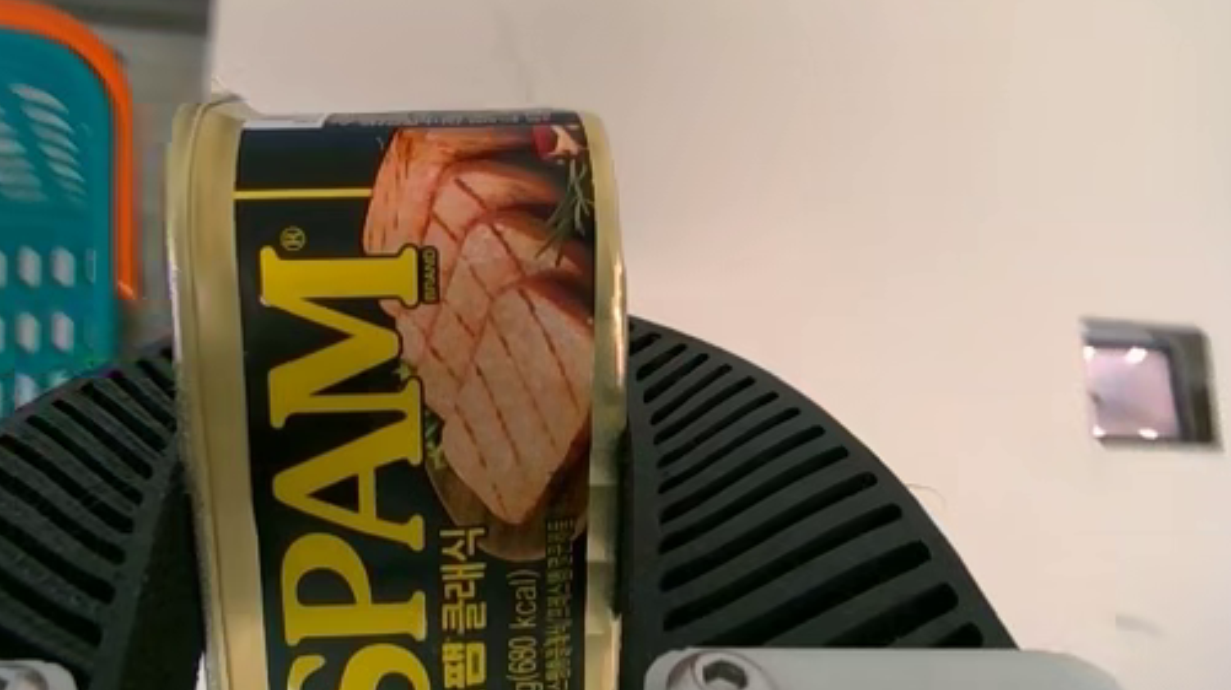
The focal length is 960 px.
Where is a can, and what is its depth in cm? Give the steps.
Pixel: (396, 283)
Endpoints: (190, 475), (617, 443)
Span in the image = √((617 - 190)² + (475 - 443)²) = 428 px
Real span ≈ 4.6 cm
Distance = focal length · real span / span in the image = 960 · 4.6 / 428 = 10.3 cm
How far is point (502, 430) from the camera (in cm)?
10.3
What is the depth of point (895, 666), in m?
0.07
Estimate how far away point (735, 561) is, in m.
0.09
